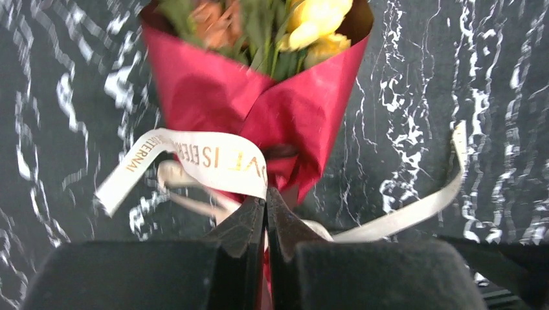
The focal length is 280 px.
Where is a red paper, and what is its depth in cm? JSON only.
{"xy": [220, 97], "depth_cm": 24.5}
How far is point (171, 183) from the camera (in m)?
0.32
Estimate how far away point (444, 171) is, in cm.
38.9
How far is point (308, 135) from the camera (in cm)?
26.1
